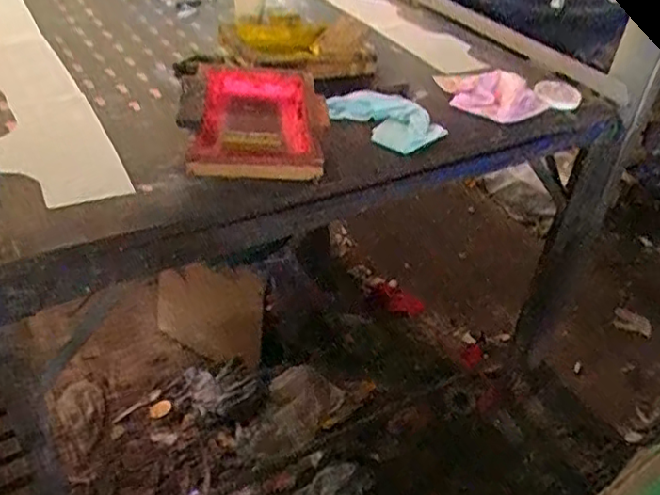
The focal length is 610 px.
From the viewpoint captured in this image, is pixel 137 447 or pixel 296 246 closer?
pixel 137 447

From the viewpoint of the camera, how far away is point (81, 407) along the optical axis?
6.105 ft

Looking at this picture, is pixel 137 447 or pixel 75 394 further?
pixel 75 394

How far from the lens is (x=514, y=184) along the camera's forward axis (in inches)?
108.95

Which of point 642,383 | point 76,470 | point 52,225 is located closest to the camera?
point 52,225

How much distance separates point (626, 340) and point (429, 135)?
1.485m

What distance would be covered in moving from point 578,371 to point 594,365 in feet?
0.400

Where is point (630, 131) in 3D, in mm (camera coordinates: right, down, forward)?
(720, -279, 1471)

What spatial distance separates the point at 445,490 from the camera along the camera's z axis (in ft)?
5.781

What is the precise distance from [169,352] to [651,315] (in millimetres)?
1822

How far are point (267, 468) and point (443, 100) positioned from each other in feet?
3.294

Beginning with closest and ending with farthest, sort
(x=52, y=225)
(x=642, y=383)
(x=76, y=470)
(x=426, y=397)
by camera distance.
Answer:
(x=52, y=225), (x=76, y=470), (x=426, y=397), (x=642, y=383)

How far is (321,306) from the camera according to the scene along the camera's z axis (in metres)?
1.927

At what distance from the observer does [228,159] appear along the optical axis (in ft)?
3.112

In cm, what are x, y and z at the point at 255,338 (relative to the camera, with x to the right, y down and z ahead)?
(-23.9, 29.2, 197.2)

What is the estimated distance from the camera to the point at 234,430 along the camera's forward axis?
5.553 ft

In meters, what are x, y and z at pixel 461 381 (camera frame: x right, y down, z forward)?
(0.405, 0.412, 1.885)

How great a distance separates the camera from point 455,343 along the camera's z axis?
1961mm

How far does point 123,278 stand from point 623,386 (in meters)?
1.806

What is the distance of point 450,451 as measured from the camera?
71.53 inches

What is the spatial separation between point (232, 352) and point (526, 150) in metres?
1.180

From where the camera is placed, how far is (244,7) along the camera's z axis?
161.4 centimetres

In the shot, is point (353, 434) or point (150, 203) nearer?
point (150, 203)
